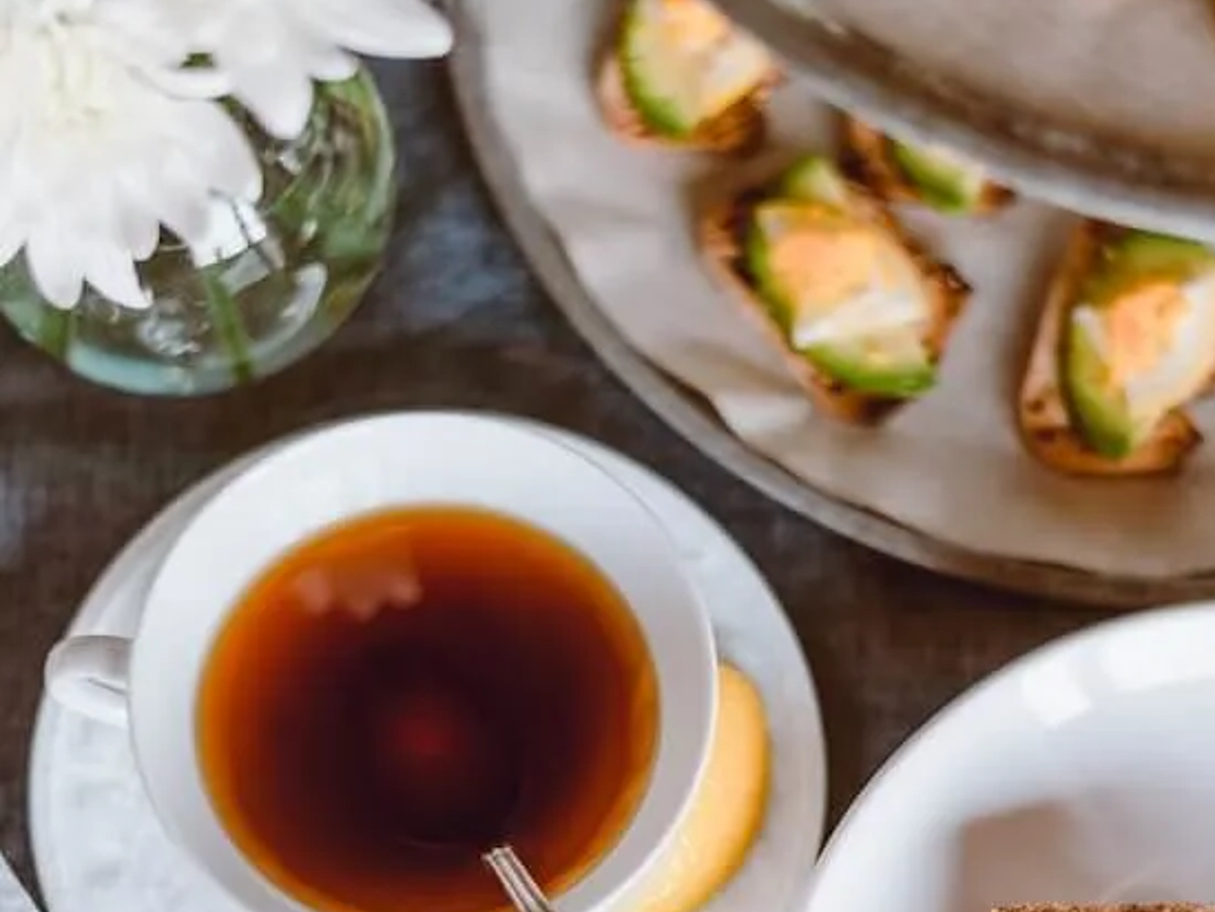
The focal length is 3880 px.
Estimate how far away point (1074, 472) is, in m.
0.764
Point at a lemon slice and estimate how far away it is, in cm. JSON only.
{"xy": [707, 824], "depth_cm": 72.5}
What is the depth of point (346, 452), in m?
0.721
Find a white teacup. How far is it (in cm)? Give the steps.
Position in the image: (350, 494)
Edges: (45, 680), (702, 607)
Size in the image = sqrt((702 - 45)^2 + (680 - 607)^2) = 661 px
Physical size ≈ 12.2 cm
Depth = focal length * physical size / size in the image = 3880 * 12.2 / 661 = 71.6 cm
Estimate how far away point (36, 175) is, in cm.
63.7
